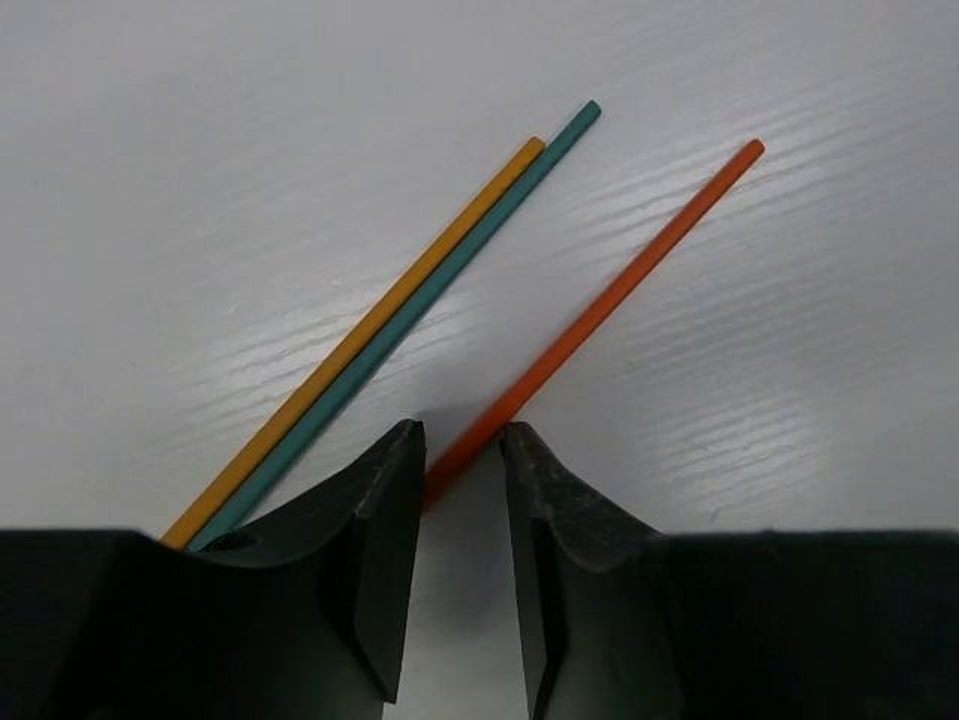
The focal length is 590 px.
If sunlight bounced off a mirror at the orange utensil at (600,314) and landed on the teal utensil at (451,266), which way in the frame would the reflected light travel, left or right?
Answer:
left
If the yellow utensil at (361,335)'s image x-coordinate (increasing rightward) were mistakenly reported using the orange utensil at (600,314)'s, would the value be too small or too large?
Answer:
too large
